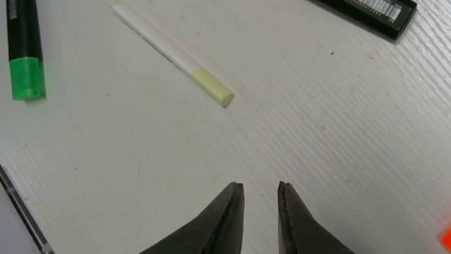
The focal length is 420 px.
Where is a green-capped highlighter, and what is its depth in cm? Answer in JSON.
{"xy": [22, 12], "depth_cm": 34.3}
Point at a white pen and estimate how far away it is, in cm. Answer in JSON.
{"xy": [207, 81], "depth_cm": 28.9}
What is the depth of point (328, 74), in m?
0.27
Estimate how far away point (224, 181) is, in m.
0.29
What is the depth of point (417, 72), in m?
0.25
